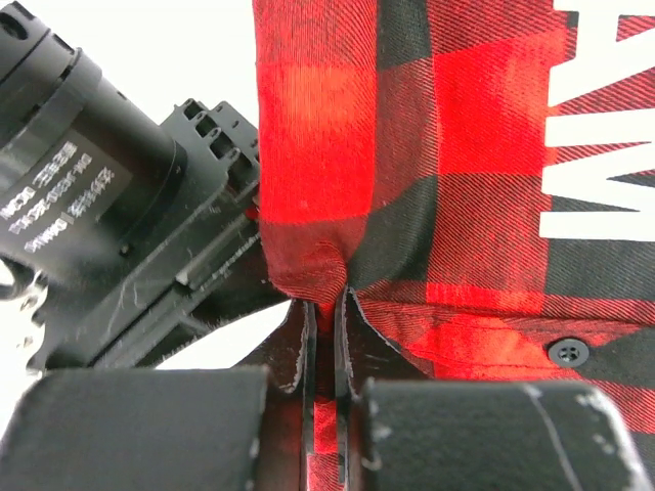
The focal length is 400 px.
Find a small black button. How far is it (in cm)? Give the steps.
Pixel: (568, 352)
Endpoints: (547, 352), (588, 352)
Span in pixels = 588 - 547 = 41 px
Physical span ≈ 1.3 cm
Distance = focal length * physical span / span in pixels = 400 * 1.3 / 41 = 12.7 cm
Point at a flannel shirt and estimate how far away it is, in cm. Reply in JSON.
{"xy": [462, 153], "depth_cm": 13.0}
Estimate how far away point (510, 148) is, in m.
0.124
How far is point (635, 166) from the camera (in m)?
0.115
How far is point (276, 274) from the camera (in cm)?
12.3
